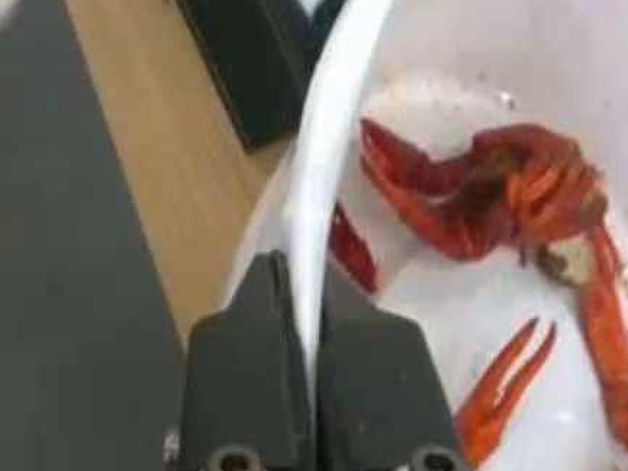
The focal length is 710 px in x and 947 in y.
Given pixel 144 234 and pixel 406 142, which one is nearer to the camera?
pixel 406 142

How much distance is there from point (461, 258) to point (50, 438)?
1.154 ft

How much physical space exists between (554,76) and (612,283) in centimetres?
5.4

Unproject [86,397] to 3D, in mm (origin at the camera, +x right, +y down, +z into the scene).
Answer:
(-165, 88, 491)

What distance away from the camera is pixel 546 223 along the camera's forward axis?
8.66 inches

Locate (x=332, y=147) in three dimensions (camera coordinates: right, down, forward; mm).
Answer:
(3, -11, 124)

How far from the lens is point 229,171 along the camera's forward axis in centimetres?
67.4

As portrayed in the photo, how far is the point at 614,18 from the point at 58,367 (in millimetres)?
400

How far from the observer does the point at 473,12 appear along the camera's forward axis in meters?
0.196

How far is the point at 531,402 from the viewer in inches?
8.83

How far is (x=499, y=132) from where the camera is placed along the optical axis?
0.707ft

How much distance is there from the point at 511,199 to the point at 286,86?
0.468 metres

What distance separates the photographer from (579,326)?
0.230 m

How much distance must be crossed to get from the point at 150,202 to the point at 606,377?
437 millimetres

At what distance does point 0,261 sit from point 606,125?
40.6 centimetres

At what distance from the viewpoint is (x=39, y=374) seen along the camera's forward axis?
474mm

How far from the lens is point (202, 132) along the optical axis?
667mm

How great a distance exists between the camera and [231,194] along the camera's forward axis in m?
0.665

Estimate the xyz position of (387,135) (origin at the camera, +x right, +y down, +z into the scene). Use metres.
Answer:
(0.019, -0.020, 0.196)

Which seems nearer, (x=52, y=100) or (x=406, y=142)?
(x=406, y=142)
